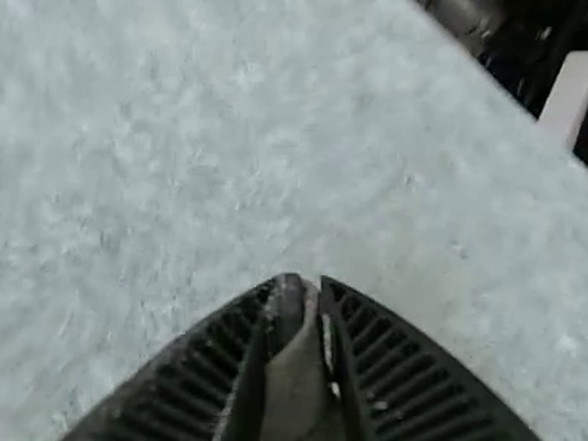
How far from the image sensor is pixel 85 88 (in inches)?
12.44

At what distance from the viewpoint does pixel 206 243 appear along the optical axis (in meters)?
0.33

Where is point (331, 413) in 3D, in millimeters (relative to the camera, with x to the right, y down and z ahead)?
(7, 38, 136)

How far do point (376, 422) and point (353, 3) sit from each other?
1.046ft

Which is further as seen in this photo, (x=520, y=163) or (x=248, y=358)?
(x=520, y=163)

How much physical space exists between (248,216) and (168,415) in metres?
0.24

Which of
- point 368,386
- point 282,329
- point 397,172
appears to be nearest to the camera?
point 368,386

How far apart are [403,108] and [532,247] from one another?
0.363 feet

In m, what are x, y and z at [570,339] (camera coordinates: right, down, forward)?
(0.159, 0.069, 0.385)

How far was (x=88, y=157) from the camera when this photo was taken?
31.3 cm

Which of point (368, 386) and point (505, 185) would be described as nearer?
point (368, 386)

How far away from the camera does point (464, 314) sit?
36.1 cm

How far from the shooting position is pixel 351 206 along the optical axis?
0.36 meters

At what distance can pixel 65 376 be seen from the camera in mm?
295

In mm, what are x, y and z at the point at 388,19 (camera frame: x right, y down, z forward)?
(55, -116, 381)

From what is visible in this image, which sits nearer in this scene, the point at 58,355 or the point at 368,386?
the point at 368,386

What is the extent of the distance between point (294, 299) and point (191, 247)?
204 millimetres

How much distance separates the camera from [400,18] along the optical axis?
385mm

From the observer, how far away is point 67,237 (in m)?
0.31

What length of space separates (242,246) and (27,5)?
0.15 m

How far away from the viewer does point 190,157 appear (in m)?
0.33

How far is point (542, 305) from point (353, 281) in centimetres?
11.8

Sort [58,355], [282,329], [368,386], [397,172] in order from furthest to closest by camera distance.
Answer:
[397,172] > [58,355] > [282,329] > [368,386]
